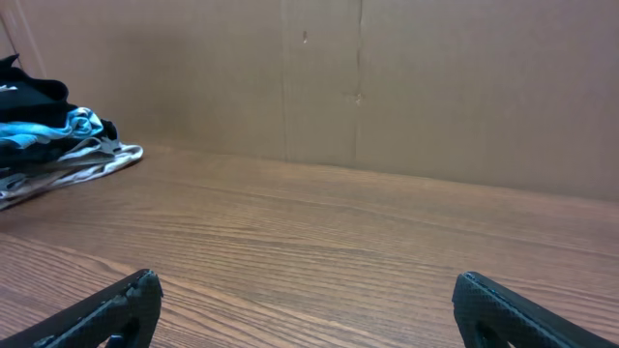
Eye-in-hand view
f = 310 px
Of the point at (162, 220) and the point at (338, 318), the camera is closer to the point at (338, 318).
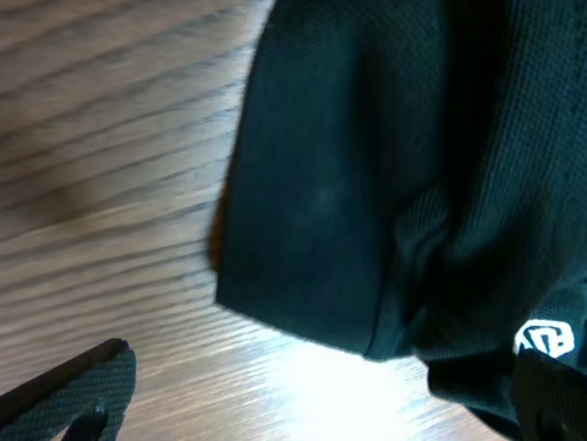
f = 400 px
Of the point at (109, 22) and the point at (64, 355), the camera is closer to the point at (109, 22).
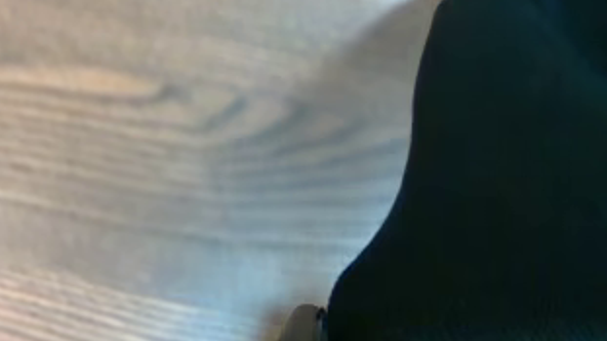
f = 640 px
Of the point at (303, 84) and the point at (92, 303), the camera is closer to the point at (303, 84).
